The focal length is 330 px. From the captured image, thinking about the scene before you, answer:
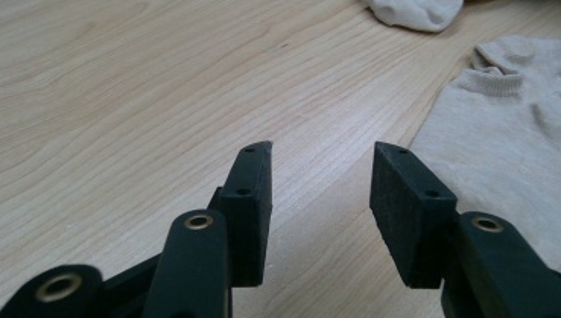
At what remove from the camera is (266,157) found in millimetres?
98

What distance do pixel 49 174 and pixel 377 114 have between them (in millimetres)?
178

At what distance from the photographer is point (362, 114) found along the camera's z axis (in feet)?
0.617

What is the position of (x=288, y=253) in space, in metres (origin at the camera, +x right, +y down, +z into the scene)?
(0.003, 0.041, 0.145)

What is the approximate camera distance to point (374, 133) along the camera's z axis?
0.180m

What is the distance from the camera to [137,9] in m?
0.254

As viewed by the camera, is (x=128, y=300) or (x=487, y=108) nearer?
(x=128, y=300)

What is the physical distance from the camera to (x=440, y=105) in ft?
0.618

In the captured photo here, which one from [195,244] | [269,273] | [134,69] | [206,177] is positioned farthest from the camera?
[134,69]

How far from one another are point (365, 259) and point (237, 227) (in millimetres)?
86

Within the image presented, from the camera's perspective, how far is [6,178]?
17.1 cm

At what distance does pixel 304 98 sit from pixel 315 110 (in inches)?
0.44

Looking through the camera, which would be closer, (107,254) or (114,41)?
(107,254)

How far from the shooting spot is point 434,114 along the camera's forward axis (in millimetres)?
185

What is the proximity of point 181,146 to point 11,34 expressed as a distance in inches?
6.88

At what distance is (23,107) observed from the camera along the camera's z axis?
199 mm

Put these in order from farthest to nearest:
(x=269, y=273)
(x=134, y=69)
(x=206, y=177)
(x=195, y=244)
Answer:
(x=134, y=69) > (x=206, y=177) > (x=269, y=273) > (x=195, y=244)

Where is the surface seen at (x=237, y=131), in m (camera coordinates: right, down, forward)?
(-0.023, -0.015, 0.184)

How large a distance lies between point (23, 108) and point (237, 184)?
0.620 ft

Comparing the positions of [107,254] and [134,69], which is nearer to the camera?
[107,254]

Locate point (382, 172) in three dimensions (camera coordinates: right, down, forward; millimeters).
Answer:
(31, 4, 98)

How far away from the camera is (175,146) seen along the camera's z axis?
17.9 cm

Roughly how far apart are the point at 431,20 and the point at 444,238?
0.207 metres
